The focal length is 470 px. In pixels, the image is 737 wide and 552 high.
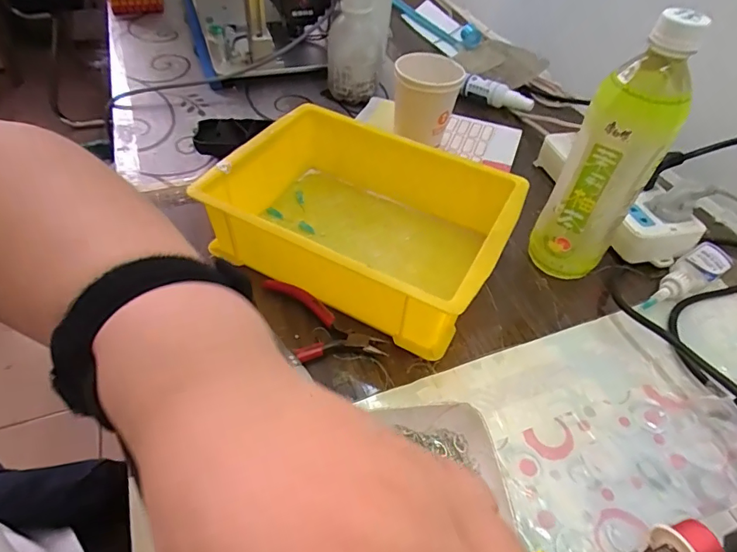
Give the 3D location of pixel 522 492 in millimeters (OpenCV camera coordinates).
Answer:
(102, 143, 308)

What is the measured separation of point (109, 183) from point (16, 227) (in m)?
0.074

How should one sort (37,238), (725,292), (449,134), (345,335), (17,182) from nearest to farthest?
(17,182), (37,238), (345,335), (725,292), (449,134)

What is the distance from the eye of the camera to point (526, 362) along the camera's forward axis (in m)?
0.377

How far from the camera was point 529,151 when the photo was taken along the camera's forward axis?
0.570m

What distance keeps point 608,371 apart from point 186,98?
0.590 m

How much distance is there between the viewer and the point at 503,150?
1.846ft

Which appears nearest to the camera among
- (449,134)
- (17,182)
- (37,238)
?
(17,182)

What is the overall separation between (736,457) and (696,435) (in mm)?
27

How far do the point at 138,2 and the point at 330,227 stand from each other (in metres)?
0.607

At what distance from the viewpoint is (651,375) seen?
0.373m

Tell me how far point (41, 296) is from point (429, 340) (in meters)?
0.273

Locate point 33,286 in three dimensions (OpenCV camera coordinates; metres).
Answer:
(-0.218, 0.007, 0.303)

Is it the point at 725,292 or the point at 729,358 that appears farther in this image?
the point at 725,292

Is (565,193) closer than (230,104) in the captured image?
Yes

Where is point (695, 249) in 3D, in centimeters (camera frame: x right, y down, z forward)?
(31.3, -2.5, 44.7)

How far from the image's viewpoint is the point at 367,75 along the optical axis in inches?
23.49

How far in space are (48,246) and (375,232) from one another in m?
0.271

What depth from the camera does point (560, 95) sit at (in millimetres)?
693

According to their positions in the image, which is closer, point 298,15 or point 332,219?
point 332,219

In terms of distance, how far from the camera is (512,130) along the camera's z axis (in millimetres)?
583

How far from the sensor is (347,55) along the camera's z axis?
0.582 metres

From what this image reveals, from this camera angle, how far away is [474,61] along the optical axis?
75.0cm
